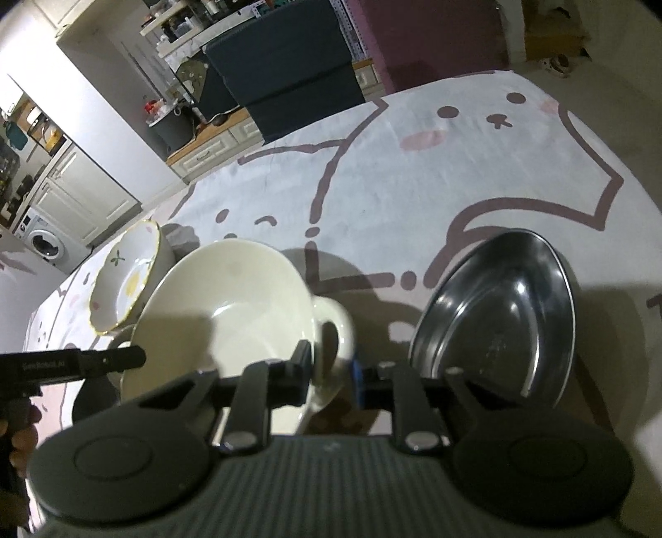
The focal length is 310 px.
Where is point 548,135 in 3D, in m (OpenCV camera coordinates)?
(0.211, -0.140, 0.217)

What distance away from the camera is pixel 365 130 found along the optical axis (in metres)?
0.308

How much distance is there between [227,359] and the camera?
213 mm

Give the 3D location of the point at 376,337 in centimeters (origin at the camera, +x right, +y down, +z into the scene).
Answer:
(3.0, 3.8, 20.2)

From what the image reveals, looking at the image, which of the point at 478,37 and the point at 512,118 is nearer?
the point at 512,118

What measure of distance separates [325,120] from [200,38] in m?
1.641

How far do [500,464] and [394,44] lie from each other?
164.6 centimetres

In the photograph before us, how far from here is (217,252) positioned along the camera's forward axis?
0.685 feet

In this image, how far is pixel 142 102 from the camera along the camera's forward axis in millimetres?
1587

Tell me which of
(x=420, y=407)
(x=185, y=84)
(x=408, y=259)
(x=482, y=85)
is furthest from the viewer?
(x=185, y=84)

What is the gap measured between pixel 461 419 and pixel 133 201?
8.558 ft

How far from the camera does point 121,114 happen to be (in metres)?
1.407

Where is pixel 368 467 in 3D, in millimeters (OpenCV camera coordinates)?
(7, 35, 50)

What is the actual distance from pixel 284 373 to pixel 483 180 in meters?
0.222

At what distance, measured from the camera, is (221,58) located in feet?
2.259

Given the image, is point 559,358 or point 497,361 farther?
point 497,361

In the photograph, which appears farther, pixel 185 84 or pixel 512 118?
pixel 185 84

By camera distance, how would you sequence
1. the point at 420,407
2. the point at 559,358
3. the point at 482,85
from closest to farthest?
the point at 420,407
the point at 559,358
the point at 482,85

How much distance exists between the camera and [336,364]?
0.134 meters

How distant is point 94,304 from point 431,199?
40.3 centimetres

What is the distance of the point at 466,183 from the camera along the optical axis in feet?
0.756

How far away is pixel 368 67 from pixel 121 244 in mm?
1668

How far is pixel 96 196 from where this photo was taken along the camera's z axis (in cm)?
186.6
